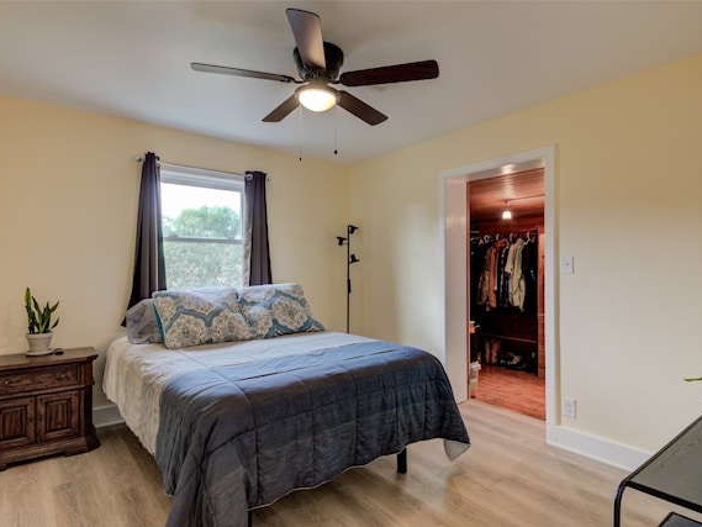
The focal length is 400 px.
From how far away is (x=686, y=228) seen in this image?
2.35 metres

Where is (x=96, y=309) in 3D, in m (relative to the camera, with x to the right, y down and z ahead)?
(-2.02, 0.36, 3.12)

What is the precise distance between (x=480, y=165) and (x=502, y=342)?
305 cm

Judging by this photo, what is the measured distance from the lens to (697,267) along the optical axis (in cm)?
231

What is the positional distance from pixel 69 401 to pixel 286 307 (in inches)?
63.7

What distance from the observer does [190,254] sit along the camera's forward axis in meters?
3.64

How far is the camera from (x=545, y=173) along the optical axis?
295cm

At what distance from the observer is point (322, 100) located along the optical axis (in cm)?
212

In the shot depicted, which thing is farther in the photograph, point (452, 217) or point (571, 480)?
point (452, 217)

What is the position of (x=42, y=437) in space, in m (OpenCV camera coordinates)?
(-2.03, 1.14, 2.58)

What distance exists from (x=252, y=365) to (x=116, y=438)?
1.60 m

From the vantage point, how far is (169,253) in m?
3.53

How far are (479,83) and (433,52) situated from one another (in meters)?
0.53

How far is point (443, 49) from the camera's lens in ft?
7.28

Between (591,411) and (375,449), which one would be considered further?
(591,411)

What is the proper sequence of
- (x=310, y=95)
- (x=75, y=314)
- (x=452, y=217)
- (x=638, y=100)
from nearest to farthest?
(x=310, y=95), (x=638, y=100), (x=75, y=314), (x=452, y=217)

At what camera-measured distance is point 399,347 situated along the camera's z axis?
2581 mm

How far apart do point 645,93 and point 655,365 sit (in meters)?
1.67

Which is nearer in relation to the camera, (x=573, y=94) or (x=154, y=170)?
(x=573, y=94)

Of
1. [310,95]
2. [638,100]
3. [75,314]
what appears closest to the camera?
[310,95]

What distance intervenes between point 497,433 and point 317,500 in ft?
5.25

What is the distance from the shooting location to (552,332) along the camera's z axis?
2.93 meters

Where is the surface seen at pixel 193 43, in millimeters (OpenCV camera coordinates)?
(-853, -1184, 2133)
